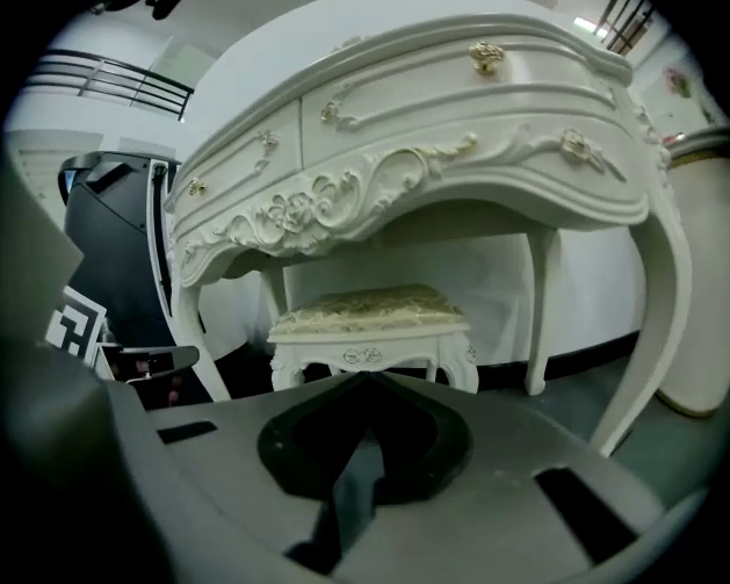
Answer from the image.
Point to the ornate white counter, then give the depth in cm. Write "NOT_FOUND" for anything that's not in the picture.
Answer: (459, 145), 9.3 centimetres
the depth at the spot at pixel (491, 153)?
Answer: Estimated at 8.6 centimetres.
